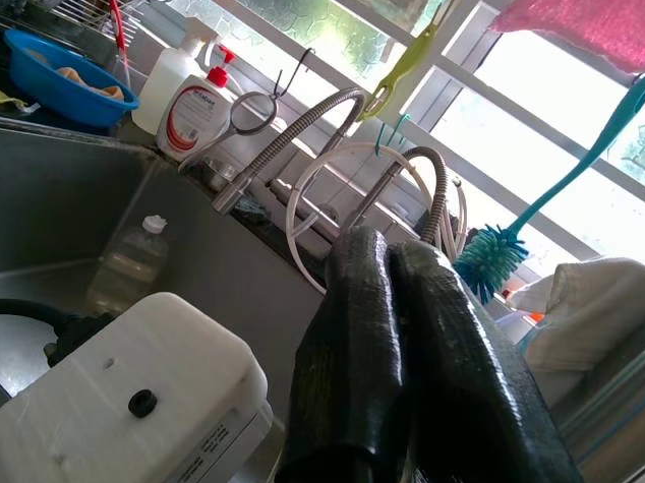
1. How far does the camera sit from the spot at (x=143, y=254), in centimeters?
60.6
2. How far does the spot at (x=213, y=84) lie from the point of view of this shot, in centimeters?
64.2
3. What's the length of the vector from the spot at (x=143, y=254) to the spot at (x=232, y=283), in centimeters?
13.9
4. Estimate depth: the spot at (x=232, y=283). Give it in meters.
0.650
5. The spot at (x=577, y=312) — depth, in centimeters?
43.2
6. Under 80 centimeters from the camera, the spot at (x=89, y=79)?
yes
